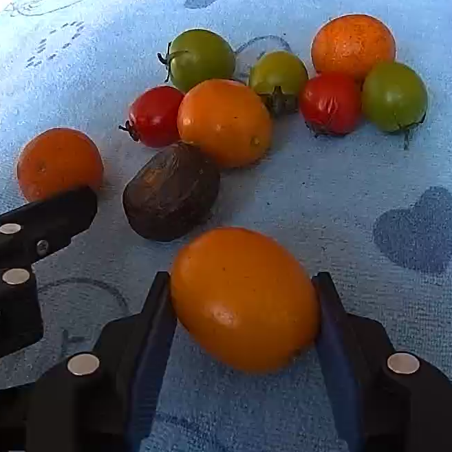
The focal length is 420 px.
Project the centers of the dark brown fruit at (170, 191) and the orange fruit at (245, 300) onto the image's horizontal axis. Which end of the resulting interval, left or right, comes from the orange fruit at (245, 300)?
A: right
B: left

A: right

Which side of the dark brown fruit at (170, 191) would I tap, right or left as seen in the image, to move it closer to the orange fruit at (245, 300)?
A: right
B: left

B: left

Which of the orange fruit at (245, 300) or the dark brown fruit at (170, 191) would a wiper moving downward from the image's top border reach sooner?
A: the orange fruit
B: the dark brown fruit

B: the dark brown fruit

